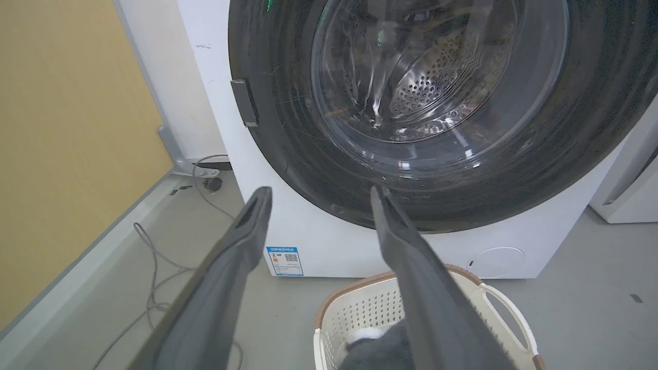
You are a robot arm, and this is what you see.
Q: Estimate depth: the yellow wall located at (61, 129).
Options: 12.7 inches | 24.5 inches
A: 24.5 inches
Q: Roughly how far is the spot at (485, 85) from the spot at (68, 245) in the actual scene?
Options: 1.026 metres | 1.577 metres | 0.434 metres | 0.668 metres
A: 1.026 metres
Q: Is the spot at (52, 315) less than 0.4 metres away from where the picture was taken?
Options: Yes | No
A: No
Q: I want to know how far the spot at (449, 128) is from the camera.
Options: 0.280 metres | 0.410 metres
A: 0.410 metres
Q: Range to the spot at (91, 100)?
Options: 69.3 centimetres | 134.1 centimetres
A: 69.3 centimetres
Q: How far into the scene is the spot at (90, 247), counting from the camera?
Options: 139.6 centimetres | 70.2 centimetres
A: 70.2 centimetres
